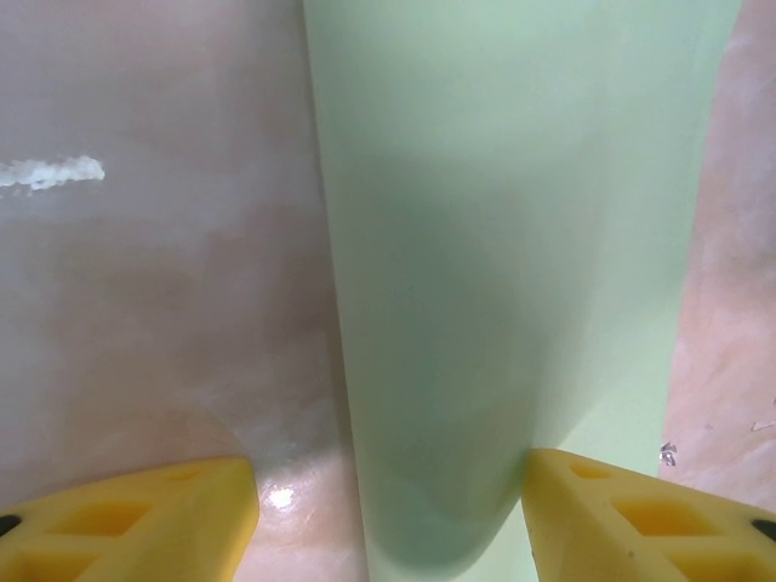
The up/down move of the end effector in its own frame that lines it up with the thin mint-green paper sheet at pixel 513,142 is 6.0 cm up.
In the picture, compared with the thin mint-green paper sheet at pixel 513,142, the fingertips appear lower.
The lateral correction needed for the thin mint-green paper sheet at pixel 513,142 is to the right.
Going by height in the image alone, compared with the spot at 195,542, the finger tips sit higher.
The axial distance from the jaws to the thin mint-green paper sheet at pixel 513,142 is 1.4 cm.
